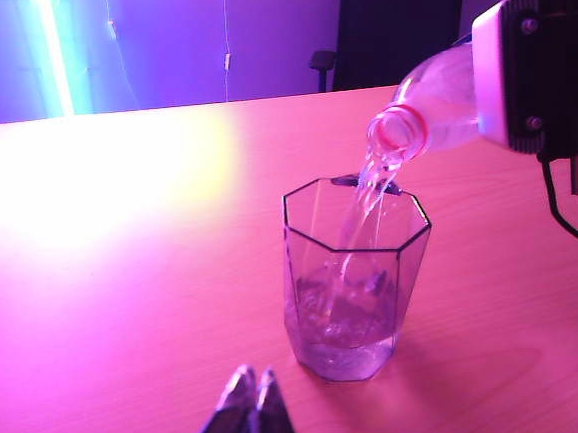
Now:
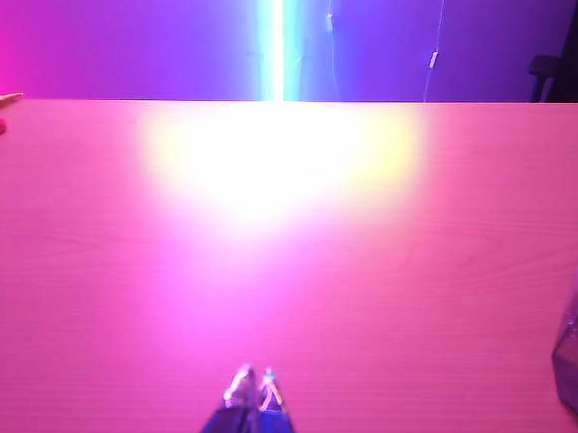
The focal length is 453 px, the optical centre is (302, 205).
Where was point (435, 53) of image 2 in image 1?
[227, 55]
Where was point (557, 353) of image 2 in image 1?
[287, 321]
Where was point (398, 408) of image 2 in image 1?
[147, 418]
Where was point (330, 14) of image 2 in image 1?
[110, 21]
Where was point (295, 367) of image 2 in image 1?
[35, 410]
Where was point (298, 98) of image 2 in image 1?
[91, 110]
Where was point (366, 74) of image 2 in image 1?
[163, 80]
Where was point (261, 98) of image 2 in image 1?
[48, 115]
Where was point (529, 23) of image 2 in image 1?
[306, 22]
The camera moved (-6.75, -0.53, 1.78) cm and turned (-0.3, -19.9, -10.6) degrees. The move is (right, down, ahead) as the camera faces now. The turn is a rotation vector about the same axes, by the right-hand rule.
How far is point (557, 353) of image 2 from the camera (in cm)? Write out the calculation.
Same point in image 1: (287, 321)
Lens distortion: small
Corrected for the turn = (287, 321) rotated by (0.3, 19.9, 10.6) degrees = (426, 333)
Shift in x = 426 - 557 = -131 px
Pixels from centre = 426 - 302 = 124 px
Depth = (focal length * move right - pixels from centre * move ahead) / shift = (453 * (-6.75) - 124 * 1.78) / (-131) = (-3057.75 - 220.72) / (-131) = -3278.47 / (-131) = 25.0 cm
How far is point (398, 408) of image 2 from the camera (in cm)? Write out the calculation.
Same point in image 1: (147, 418)
Lens distortion: small
Corrected for the turn = (147, 418) rotated by (0.3, 19.9, 10.6) degrees = (276, 385)
Shift in x = 276 - 398 = -122 px
Pixels from centre = 276 - 302 = -26 px
Depth = (focal length * move right - pixels from centre * move ahead) / shift = (453 * (-6.75) - (-26) * 1.78) / (-122) = (-3057.75 - (-46.28)) / (-122) = -3011.47 / (-122) = 24.7 cm
